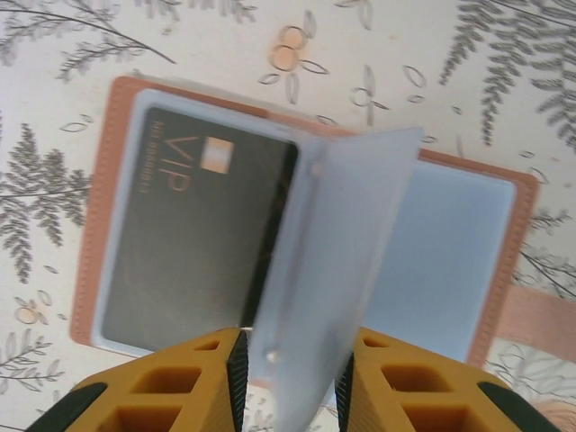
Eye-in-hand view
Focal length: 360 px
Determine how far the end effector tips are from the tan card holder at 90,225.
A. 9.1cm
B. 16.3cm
A
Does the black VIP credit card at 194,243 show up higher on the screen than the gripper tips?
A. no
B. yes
B
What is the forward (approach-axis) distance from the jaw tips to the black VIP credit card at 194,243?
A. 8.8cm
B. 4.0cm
B
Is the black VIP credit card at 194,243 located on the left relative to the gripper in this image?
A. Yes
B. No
A
